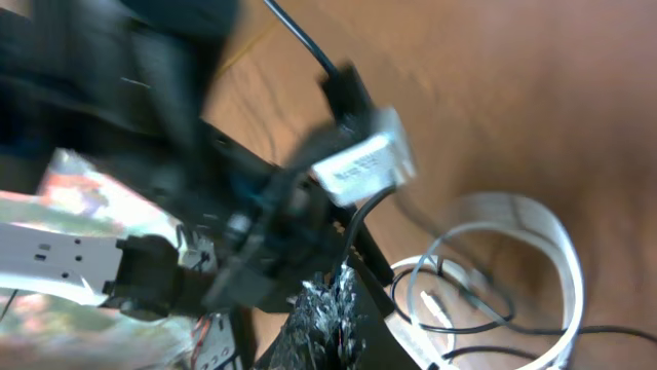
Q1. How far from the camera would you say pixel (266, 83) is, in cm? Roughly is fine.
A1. Pixel (266, 83) sits about 69 cm away.

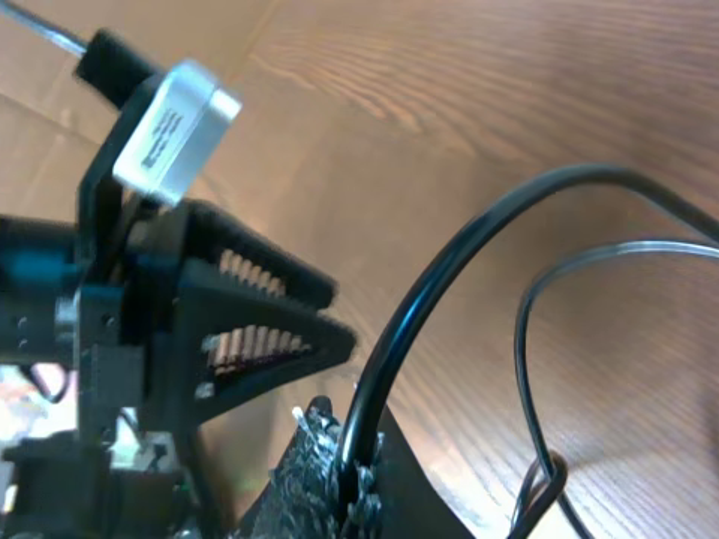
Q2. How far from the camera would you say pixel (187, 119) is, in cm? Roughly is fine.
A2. Pixel (187, 119) sits about 15 cm away.

